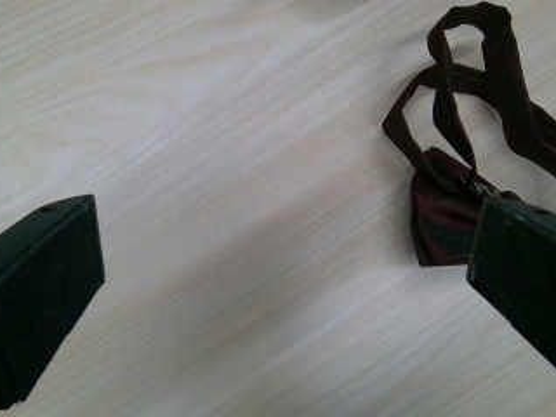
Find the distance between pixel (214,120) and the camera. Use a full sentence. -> Pixel (214,120) sits 178 millimetres from the camera.
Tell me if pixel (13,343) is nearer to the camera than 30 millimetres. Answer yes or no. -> No.
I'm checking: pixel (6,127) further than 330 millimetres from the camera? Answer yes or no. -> No.
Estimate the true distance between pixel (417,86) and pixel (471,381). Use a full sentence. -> Taking depth into account, pixel (417,86) and pixel (471,381) are 138 millimetres apart.
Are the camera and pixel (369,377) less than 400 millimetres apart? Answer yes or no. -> Yes.
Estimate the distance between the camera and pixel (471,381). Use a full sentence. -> Pixel (471,381) sits 169 millimetres from the camera.
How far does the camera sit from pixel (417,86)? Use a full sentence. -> From the look of it, pixel (417,86) is 186 millimetres from the camera.
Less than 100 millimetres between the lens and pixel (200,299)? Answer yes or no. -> No.
